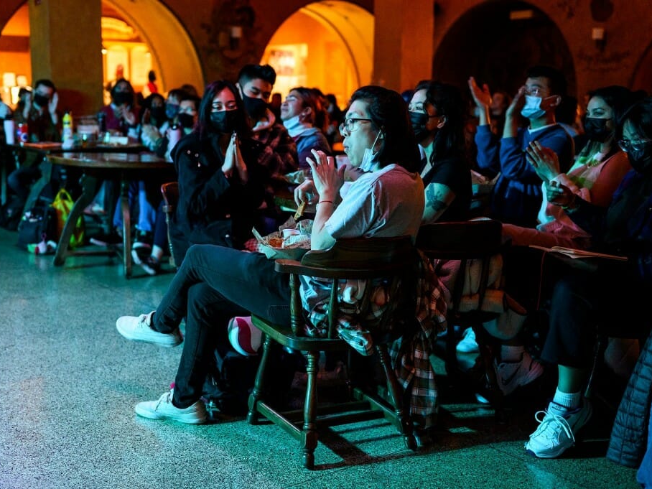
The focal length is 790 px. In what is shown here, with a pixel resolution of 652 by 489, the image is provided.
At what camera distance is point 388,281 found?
279 cm

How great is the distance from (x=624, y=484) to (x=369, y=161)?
1.40 m

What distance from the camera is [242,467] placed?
2.75 metres

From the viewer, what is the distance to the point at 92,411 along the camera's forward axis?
10.4 ft

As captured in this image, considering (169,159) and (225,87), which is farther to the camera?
(169,159)

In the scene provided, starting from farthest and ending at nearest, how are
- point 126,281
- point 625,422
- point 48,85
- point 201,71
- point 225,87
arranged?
point 201,71 → point 48,85 → point 126,281 → point 225,87 → point 625,422

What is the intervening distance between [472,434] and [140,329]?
1.42 m

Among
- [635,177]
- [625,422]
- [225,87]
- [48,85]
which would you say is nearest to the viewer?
[625,422]

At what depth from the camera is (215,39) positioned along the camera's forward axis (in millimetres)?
12835

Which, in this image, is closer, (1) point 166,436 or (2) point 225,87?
(1) point 166,436

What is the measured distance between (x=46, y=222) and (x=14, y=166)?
3.26 m

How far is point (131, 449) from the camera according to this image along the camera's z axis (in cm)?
285

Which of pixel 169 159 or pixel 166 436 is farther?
pixel 169 159

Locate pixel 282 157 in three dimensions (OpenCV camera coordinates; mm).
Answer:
(-265, -530, 4820)

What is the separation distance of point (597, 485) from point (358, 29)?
1433 centimetres

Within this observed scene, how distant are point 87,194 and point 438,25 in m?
9.81

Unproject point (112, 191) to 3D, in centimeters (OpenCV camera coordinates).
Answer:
(-175, -44, 647)

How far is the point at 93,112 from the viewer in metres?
9.18

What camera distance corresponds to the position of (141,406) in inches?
124

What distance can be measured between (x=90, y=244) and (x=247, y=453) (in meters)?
4.25

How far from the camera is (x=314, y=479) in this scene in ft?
8.81

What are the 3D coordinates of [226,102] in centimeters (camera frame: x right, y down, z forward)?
(-47, -67, 373)

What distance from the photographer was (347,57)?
16840 mm
